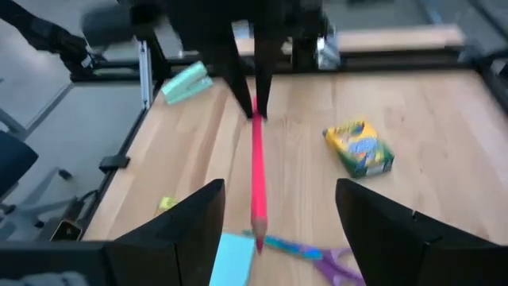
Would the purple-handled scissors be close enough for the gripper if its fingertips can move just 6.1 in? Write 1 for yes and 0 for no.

0

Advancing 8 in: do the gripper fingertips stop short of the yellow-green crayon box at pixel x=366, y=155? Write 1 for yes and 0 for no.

1

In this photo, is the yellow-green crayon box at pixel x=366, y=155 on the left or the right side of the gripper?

right

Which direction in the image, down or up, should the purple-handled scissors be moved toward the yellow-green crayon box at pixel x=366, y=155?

up

